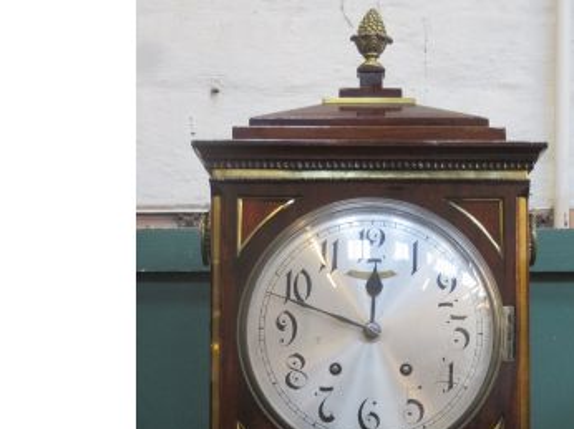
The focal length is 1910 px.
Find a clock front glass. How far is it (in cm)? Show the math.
Position in the image: (369, 328)
Endpoints: (282, 428), (458, 232)
Span in pixels = sqrt((458 - 282)**2 + (428 - 232)**2) = 263 px
True span ~ 20.9 cm
Depth = focal length * true span / span in pixels = 1910 * 20.9 / 263 = 151.8 cm
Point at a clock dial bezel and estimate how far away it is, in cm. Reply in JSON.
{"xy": [425, 224], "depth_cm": 153.2}
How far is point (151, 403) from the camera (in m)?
1.86
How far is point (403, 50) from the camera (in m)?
1.92
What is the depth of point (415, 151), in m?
1.53
